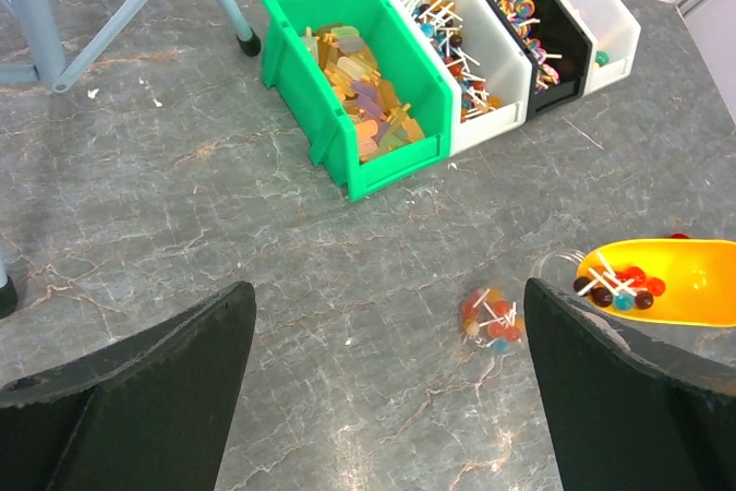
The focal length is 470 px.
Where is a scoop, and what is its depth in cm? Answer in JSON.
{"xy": [698, 282], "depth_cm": 33.7}
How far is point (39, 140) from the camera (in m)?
0.350
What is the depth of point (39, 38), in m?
0.302
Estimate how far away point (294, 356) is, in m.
0.363
